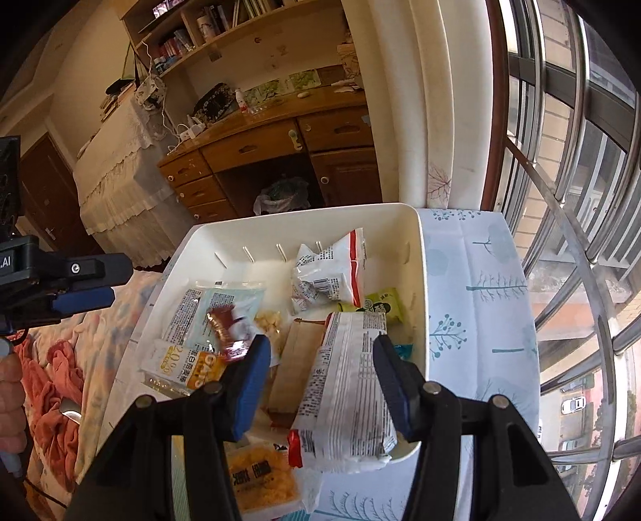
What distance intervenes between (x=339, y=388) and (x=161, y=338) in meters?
0.229

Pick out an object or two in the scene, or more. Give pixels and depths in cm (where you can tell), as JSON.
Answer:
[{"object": "brown chocolate pack", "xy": [226, 325], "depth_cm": 23.4}, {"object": "white bin", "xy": [417, 257]}, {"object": "red-and-white cracker pack", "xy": [345, 385], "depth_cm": 14.9}, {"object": "tree-print cloth", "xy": [481, 281], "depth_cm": 26.4}]

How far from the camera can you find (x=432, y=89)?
196 mm

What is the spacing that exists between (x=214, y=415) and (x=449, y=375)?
0.763 feet

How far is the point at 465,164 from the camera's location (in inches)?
10.45

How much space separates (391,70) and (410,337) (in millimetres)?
308

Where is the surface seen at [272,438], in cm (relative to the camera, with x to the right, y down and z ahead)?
(-4.0, 13.1, 16.4)

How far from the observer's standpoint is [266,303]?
330 mm

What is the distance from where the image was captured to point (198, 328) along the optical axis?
25.7 centimetres

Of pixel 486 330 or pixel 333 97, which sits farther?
pixel 333 97

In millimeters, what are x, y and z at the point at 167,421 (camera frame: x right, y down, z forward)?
(-54, 51, 62)

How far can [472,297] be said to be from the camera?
0.840 feet

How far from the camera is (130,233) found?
137.8 cm

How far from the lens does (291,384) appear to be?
22.0 cm

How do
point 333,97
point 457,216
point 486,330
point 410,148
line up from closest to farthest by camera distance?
point 486,330
point 410,148
point 457,216
point 333,97

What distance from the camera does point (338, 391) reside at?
5.68 inches

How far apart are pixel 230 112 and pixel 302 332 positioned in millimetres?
1412

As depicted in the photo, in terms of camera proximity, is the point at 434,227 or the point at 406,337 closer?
the point at 406,337
